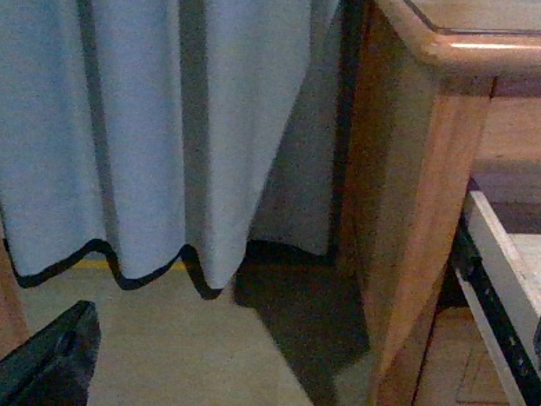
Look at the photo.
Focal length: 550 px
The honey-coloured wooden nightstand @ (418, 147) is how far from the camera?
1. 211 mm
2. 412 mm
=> 2
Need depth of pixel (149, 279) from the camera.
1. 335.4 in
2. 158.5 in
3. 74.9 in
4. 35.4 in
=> 4
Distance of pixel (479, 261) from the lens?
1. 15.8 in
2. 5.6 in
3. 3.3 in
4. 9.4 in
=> 1
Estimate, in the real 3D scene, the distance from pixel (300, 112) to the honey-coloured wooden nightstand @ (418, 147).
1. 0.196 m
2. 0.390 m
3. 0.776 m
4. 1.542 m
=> 2
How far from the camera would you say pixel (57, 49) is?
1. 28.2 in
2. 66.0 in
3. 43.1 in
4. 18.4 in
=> 1
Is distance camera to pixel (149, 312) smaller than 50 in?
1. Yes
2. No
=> 1
